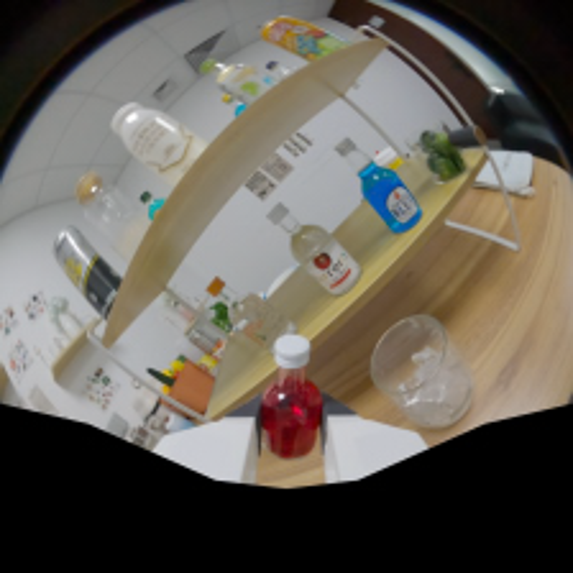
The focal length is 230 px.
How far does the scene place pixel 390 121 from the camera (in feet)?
5.078

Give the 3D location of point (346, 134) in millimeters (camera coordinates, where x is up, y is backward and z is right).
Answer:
(1401, -1623, 545)

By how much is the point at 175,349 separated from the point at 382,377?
1350mm

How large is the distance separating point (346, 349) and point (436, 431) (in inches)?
9.31

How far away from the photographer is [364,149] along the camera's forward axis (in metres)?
1.680

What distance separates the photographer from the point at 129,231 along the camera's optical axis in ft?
0.557

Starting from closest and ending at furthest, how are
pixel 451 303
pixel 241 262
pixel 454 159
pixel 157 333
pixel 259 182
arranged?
pixel 454 159, pixel 451 303, pixel 157 333, pixel 259 182, pixel 241 262

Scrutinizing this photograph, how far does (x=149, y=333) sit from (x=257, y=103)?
1352 mm

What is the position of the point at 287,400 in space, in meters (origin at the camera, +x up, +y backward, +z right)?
(-0.053, -0.096, 0.001)

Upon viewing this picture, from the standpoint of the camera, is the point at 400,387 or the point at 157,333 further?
the point at 157,333

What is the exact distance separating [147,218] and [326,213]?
188.3 centimetres

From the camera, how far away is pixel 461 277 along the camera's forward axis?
26.2 cm

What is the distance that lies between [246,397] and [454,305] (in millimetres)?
297

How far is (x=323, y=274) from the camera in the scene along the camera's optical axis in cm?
19.3

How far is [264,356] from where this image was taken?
0.246m

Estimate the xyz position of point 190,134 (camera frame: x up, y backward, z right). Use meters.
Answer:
(0.135, -0.146, -0.084)

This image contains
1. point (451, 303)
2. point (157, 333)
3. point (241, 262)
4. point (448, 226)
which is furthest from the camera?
point (241, 262)

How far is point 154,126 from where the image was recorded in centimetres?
12.9

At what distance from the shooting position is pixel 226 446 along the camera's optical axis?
0.067 metres

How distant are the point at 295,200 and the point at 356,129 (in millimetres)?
945

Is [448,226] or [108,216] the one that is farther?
[448,226]

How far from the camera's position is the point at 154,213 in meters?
0.261

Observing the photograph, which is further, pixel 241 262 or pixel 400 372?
pixel 241 262
